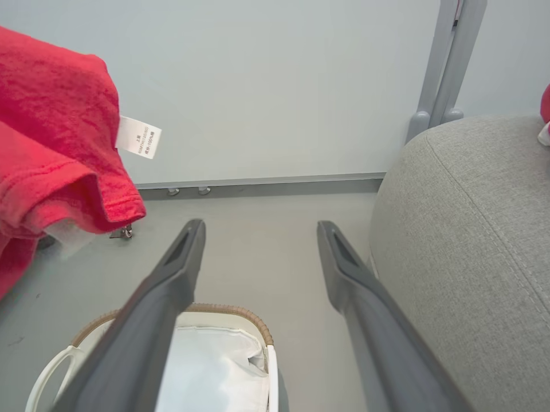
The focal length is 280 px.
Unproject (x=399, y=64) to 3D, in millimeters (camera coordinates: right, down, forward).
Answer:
(244, -279, 569)

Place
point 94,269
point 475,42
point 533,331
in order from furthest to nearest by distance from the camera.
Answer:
point 94,269 → point 475,42 → point 533,331

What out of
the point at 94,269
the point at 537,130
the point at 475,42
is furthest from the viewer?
the point at 94,269

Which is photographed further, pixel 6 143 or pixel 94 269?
pixel 94 269

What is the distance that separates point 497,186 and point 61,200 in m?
0.35

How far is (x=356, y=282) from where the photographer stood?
85 millimetres

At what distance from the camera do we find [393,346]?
2.66 inches

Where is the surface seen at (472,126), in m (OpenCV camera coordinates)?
(0.239, -0.097, 0.355)

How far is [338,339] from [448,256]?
0.988 ft

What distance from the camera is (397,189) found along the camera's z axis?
0.39 meters

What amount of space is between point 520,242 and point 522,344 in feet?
0.26

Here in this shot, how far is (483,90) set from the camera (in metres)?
0.59

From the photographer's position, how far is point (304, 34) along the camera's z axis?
536 mm

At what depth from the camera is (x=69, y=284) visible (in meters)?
0.63

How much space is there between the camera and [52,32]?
20.67 inches

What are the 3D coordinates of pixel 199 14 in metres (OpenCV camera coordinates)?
(-0.142, -0.363, 0.512)

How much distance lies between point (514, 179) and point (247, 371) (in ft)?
1.35

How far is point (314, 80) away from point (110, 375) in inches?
24.56

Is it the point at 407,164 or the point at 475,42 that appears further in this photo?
the point at 475,42

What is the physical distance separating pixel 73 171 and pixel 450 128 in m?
0.41

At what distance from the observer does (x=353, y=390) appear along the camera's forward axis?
1.460 feet

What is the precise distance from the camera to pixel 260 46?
549 mm

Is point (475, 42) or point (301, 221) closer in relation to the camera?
point (475, 42)
